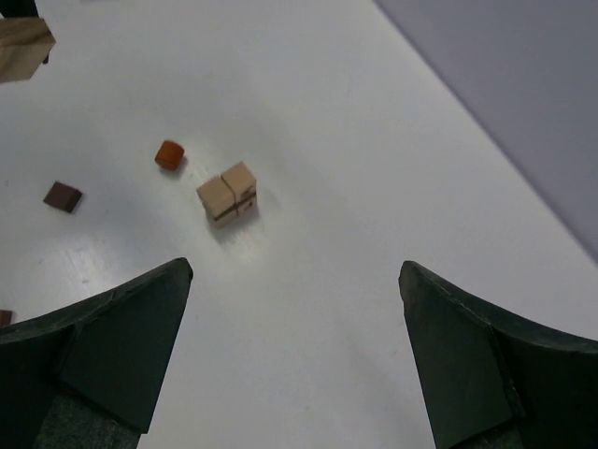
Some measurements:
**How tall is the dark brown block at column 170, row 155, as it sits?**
approximately 27 millimeters

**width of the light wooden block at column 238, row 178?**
approximately 28 millimeters

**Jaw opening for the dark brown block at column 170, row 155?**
approximately 30 millimeters

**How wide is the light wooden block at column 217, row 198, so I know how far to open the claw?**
approximately 34 millimeters

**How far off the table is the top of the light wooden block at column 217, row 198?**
approximately 74 millimeters

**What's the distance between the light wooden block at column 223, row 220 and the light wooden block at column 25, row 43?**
approximately 272 millimeters

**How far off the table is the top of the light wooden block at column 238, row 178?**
approximately 75 millimeters

